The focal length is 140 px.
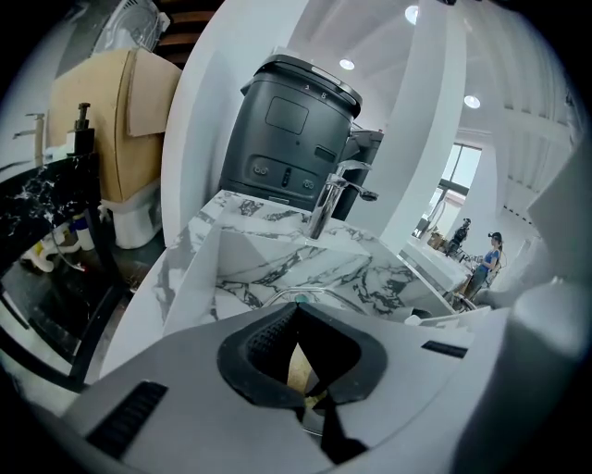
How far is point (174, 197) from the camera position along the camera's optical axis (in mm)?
462

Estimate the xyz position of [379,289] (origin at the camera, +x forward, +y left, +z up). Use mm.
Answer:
(332, -230, -147)

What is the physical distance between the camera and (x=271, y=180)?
1.940 feet

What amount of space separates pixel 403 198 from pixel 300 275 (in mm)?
465

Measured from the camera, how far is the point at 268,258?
0.938 feet

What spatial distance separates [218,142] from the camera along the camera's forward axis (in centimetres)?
70.8

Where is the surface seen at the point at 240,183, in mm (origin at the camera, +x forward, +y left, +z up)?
(575, 241, 228)

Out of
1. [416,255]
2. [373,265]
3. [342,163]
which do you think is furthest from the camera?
[416,255]

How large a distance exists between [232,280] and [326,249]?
0.23 meters

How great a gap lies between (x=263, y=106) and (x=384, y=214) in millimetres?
658

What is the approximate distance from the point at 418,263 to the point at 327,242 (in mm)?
544

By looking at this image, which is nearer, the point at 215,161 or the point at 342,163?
the point at 342,163

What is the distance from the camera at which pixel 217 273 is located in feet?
0.91

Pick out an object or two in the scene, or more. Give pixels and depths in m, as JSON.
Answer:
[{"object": "dark grey appliance", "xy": [287, 129], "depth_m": 0.501}, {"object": "chrome faucet", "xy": [328, 200], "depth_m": 0.284}]

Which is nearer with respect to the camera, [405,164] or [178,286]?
[178,286]

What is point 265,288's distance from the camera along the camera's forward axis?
315 millimetres

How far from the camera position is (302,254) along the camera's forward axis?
0.982 feet

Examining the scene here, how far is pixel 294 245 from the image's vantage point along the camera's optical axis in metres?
0.28
